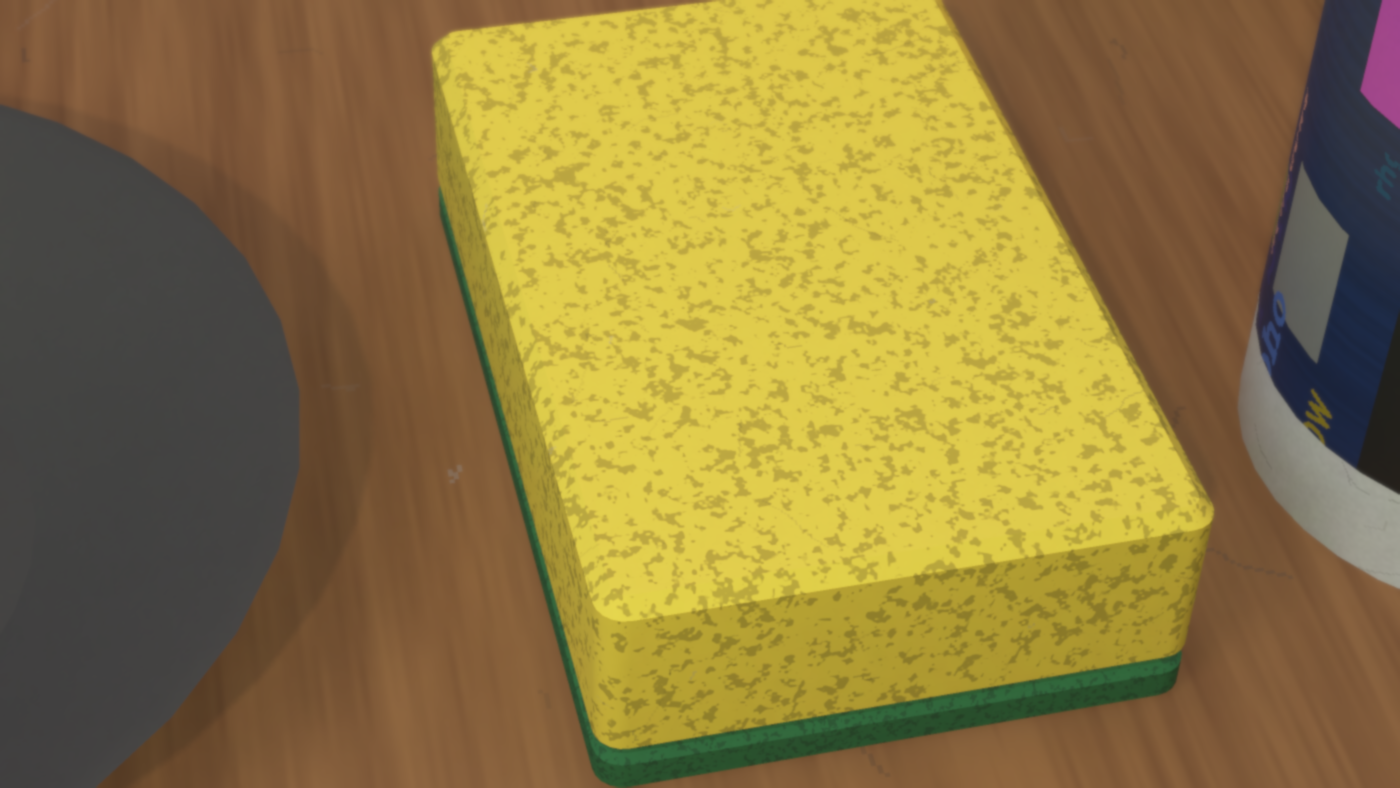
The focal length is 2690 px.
Question: Estimate the camera's range to the sponge at (802, 385). In centimetres, please. Digits only.
Answer: 32.0

Question: Is pixel (1220, 19) further back in the scene than pixel (58, 170)? Write 1 for yes and 0 for no.
Answer: 1

Question: Estimate how far from the lens pixel (693, 764) is. In centimetres, please. Digits only.
Answer: 31.3

Question: What's the distance to pixel (697, 455) from the camera position? In centimetres, please. Digits only.
Answer: 31.0

Question: Is it the case that pixel (825, 46) lies farther from the camera than pixel (690, 675)? Write 1 for yes and 0 for no.
Answer: 1

